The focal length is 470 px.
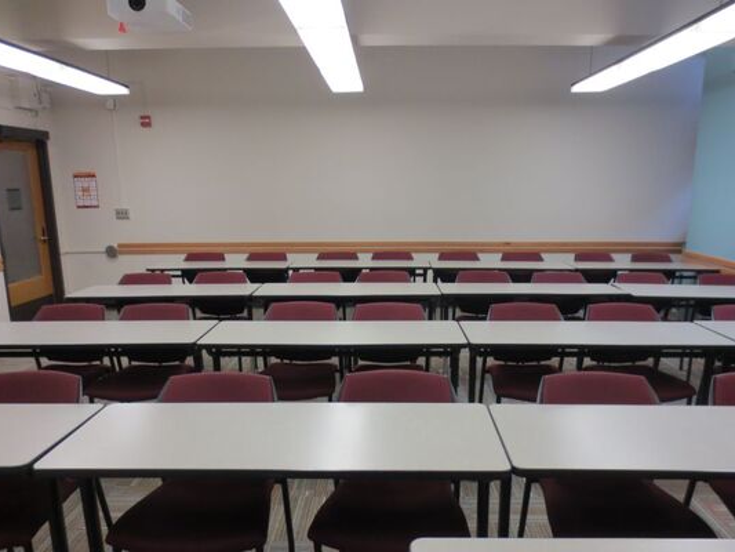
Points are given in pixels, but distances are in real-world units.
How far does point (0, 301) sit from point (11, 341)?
127 inches

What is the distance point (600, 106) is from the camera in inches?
227

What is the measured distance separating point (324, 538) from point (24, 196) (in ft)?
19.8

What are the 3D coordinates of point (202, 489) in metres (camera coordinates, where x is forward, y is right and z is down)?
(1.80, -0.62, 0.80)

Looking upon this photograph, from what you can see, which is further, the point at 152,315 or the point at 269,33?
the point at 269,33

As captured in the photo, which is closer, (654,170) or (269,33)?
(269,33)

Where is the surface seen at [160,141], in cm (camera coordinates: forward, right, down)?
(603, -261, -170)

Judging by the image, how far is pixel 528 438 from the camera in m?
1.54

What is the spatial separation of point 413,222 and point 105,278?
13.6ft

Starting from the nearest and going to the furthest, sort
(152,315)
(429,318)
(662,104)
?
(152,315) → (429,318) → (662,104)

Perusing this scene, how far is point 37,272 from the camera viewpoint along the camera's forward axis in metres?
5.97

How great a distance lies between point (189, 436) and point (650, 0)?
15.8 feet

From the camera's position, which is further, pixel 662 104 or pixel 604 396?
pixel 662 104

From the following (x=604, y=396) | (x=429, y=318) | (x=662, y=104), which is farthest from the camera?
(x=662, y=104)

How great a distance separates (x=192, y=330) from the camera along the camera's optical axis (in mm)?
2805

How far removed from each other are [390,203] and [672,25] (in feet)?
10.9

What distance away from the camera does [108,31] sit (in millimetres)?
4070

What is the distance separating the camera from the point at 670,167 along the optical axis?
19.2 ft

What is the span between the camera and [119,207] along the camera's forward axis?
620 cm

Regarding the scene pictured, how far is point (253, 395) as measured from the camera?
1.95 metres

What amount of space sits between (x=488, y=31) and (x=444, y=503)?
12.6 feet

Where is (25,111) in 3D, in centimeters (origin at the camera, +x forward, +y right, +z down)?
(557, -396, -191)

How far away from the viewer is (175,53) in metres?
5.79
